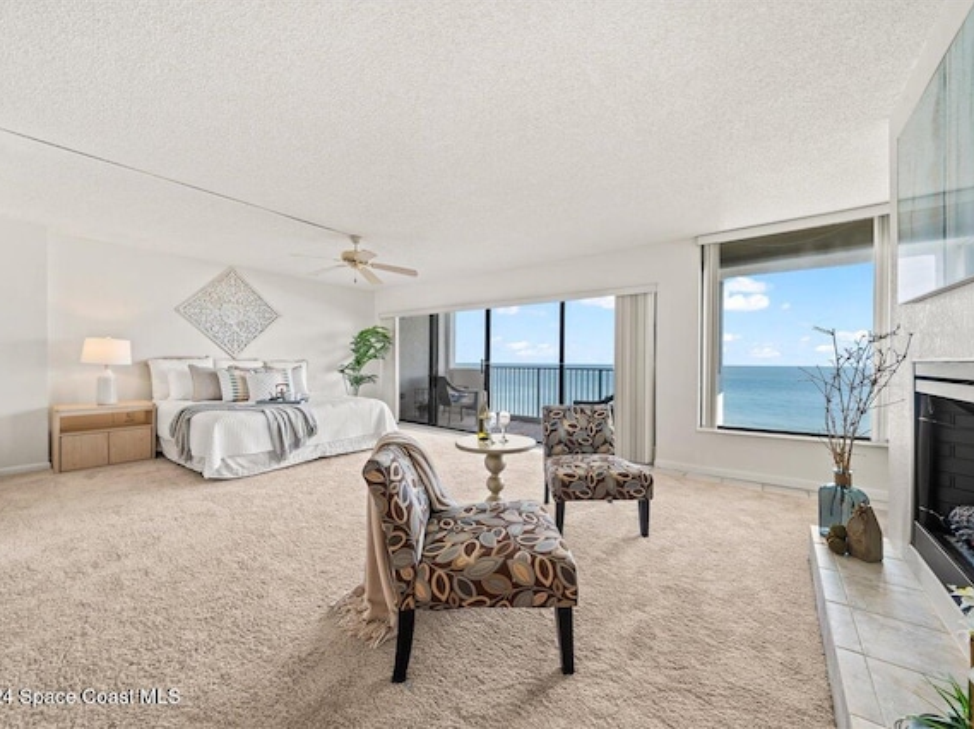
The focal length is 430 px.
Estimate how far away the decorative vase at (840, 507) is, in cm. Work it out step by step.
Edges: (819, 532), (863, 490)
Real size ≈ 30.6 cm
Size in pixels = √((863 − 819)² + (532 − 490)²) = 61 px
Distance = focal length × real size / size in pixels = 430 × 30.6 / 61 = 215.7 cm
